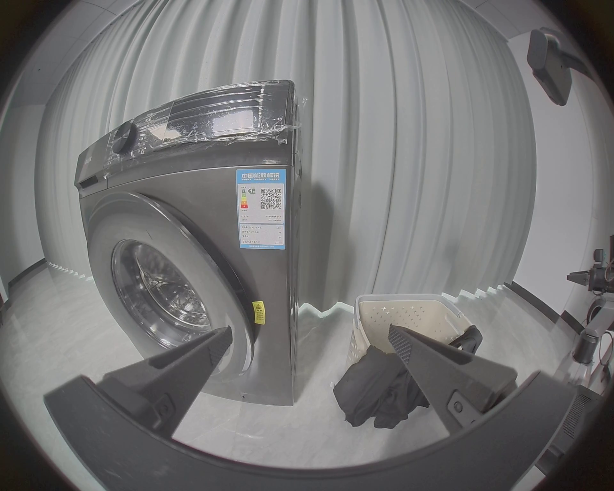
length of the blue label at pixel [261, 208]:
0.11 meters
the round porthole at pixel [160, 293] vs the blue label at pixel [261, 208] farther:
The round porthole
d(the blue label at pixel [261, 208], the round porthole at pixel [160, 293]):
0.45 meters
